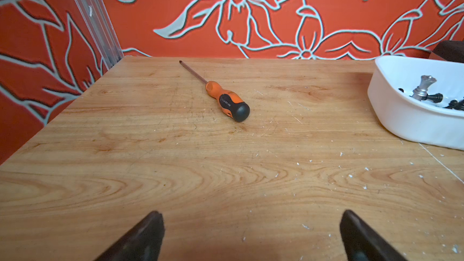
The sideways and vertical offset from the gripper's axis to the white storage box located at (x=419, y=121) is 22.2 cm right and 2.5 cm down.
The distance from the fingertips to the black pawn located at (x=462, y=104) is 43.8 cm.
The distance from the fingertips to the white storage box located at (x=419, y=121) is 26.8 cm.
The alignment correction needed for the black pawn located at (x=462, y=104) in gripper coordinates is 37.1 cm right and 3.8 cm down.
